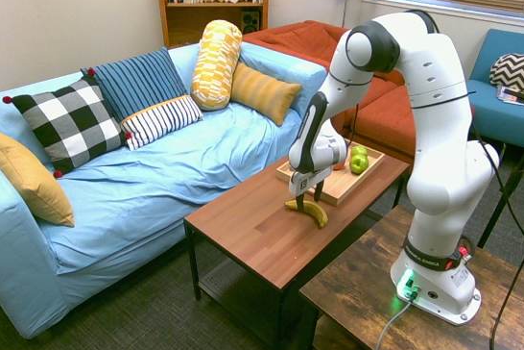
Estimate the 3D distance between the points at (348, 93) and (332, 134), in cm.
19.6
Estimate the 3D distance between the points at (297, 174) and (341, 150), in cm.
17.6
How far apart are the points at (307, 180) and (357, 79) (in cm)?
42.2
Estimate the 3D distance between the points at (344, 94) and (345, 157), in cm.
23.2
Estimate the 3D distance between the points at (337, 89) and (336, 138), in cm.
19.5
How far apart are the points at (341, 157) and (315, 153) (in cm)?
9.7
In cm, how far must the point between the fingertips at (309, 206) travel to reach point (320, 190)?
6.7
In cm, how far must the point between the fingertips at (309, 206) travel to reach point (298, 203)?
6.7
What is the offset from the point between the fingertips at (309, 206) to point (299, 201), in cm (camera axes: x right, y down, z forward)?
-4.1, -2.2, -6.1
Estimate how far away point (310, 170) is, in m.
1.09
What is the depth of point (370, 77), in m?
0.94
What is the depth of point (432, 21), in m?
0.83
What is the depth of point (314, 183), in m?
1.29
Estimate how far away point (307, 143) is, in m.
1.05
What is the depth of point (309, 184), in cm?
127.5
